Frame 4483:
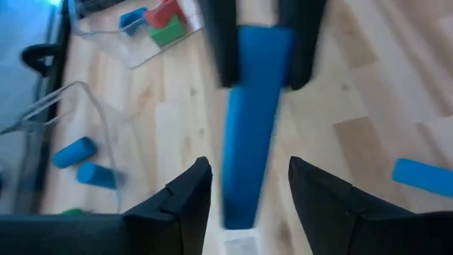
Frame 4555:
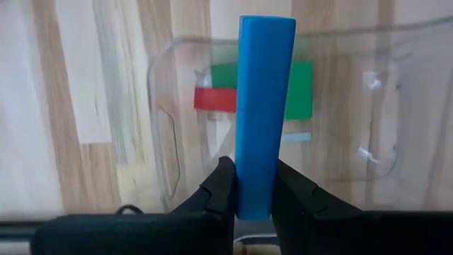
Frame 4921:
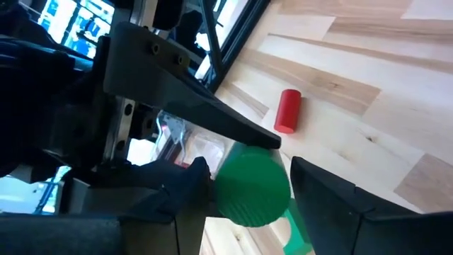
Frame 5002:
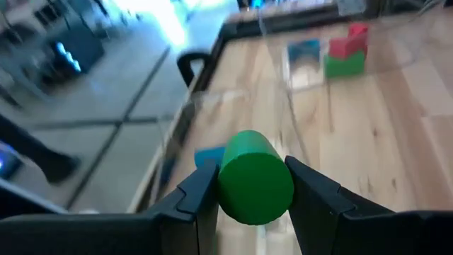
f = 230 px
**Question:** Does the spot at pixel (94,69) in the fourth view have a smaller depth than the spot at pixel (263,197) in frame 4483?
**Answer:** No.

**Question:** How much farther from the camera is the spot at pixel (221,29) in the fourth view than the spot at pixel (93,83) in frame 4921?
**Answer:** 52.7cm.

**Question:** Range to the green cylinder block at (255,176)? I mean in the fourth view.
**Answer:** Around 8.7cm.

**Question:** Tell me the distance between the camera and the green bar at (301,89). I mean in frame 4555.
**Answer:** Around 24.2cm.

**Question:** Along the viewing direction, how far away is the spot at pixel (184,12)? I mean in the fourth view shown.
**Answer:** Around 361.9cm.

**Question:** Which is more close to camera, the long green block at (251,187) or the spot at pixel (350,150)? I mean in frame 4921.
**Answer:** The long green block at (251,187).

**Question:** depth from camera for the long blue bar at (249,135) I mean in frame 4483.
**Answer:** Around 7.5cm.

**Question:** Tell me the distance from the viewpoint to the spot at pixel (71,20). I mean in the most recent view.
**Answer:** Around 290.9cm.

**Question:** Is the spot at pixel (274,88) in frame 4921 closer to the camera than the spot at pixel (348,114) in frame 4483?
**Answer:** No.

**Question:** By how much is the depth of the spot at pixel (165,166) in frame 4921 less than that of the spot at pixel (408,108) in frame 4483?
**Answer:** 14.3cm.

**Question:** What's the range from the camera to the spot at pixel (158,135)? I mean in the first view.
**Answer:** Around 37.7cm.

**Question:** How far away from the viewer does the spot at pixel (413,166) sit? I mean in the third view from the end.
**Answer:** Around 27.0cm.

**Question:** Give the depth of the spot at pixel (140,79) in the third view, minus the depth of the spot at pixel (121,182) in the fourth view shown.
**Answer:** -150.1cm.

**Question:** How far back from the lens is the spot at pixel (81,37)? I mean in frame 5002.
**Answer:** Around 300.0cm.

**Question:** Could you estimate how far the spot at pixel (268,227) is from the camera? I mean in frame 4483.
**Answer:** Around 28.0cm.

